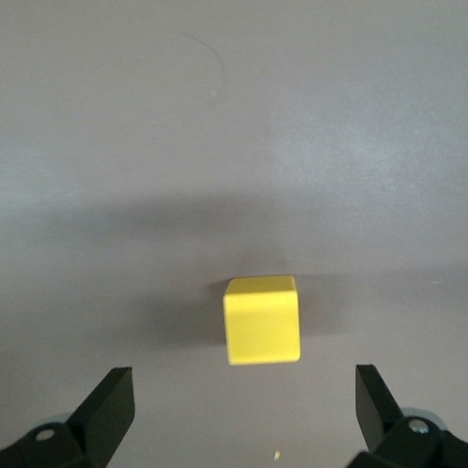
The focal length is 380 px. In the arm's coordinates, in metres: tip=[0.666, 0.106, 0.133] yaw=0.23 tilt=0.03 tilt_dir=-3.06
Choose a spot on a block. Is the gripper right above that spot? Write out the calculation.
Block: pixel (263, 319)
Going straight down, the gripper lands at: (256, 309)
Offset right in the picture: about 0.005 m
Offset up in the picture: about -0.006 m
Picture right, in the arm's axes = (cos(yaw), sin(yaw)) = (cos(0.23), sin(0.23)) = (0.974, 0.228)
Picture up, in the arm's axes = (-sin(yaw), cos(yaw)) = (-0.228, 0.974)
Move = offset right * picture right + offset up * picture up = 0.005 * (0.974, 0.228) + (-0.006) * (-0.228, 0.974) = (0.006, -0.005) m
Target = tip + move = (0.666, 0.106) + (0.006, -0.005) = (0.672, 0.101) m
Length of the move = sqrt(0.006^2 + (-0.005)^2) = 0.008 m
Lined up (within 0.02 m)? 0.008 < 0.02, so yes
